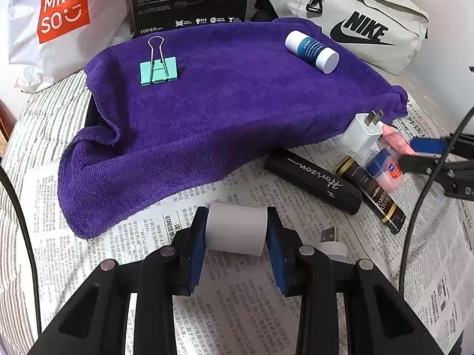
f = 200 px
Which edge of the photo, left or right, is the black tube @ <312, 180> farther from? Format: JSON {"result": "left"}
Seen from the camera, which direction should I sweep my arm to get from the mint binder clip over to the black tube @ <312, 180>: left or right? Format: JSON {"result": "right"}
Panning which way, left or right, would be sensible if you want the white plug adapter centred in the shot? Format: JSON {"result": "right"}
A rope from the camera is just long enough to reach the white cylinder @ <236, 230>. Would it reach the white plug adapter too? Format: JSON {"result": "no"}
